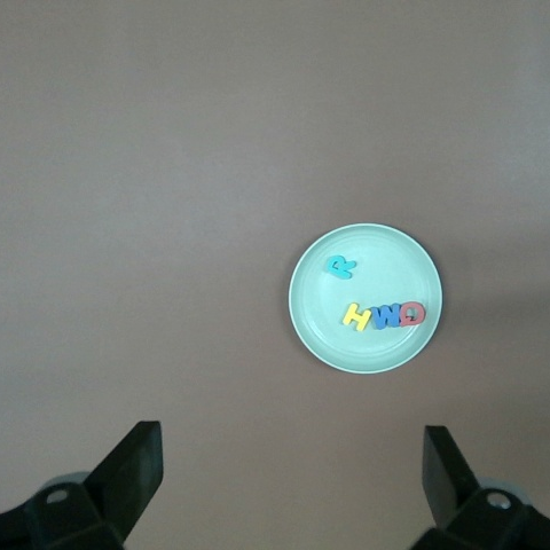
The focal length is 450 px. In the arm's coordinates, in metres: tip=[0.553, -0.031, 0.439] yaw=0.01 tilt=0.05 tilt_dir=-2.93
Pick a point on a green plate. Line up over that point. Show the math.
Green plate: pixel (370, 266)
Going straight down, the gripper lands at: (332, 293)
Error right in the image ≈ 0.052 m
Error up in the image ≈ 0.036 m
Image right, in the arm's axes = (cos(yaw), sin(yaw)) = (cos(0.01), sin(0.01)) = (1.000, 0.010)
Image up, in the arm's axes = (-sin(yaw), cos(yaw)) = (-0.010, 1.000)
Move = error right × image right + error up × image up = 0.052 × (1.000, 0.010) + 0.036 × (-0.010, 1.000) = (0.052, 0.037) m
Target = tip + move = (0.553, -0.031) + (0.052, 0.037) = (0.605, 0.006) m
Length of the move = √(0.052² + 0.037²) = 0.064 m
Lined up before moving (within 0.02 m)? 0.064 ≥ 0.02, so no
